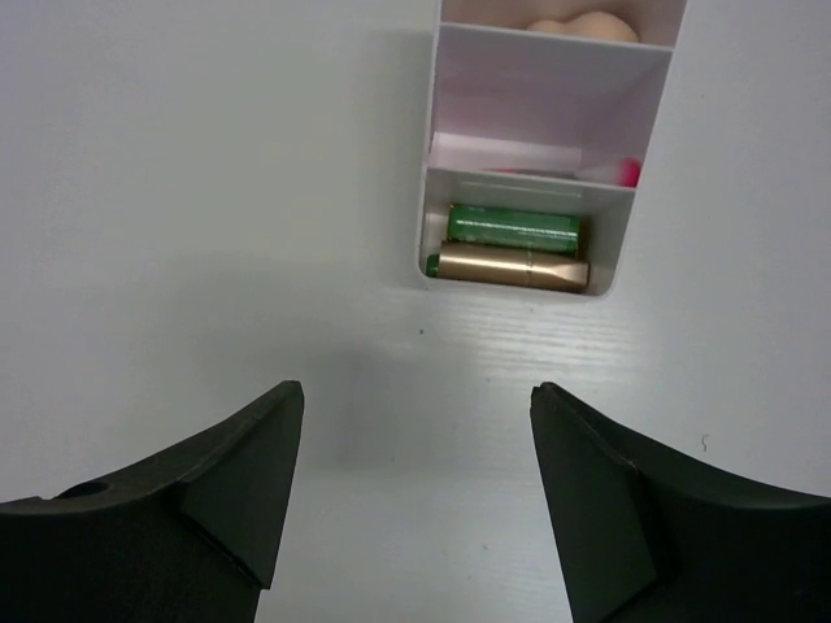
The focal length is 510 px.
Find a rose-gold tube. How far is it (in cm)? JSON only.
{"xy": [469, 262], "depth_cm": 27.0}
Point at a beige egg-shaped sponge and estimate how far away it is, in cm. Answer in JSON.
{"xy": [595, 25], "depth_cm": 23.5}
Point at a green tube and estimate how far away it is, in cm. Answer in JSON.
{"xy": [477, 226], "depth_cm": 27.0}
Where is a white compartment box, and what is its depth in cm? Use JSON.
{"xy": [523, 100], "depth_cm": 25.3}
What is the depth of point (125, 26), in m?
0.313
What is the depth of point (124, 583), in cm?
6.1
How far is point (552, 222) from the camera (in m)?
0.268
